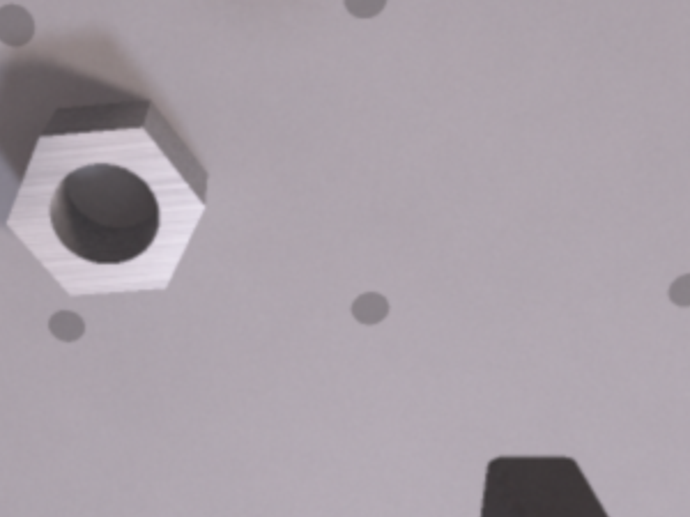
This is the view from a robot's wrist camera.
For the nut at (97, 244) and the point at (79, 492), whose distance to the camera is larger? The point at (79, 492)
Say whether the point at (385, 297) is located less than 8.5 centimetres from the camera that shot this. No
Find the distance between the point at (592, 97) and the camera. ~14.9 centimetres
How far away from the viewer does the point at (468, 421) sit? ~17.5 centimetres
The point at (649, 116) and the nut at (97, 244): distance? ~8.6 centimetres
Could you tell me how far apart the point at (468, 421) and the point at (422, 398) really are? ~1.0 centimetres
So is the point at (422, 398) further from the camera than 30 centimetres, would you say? No
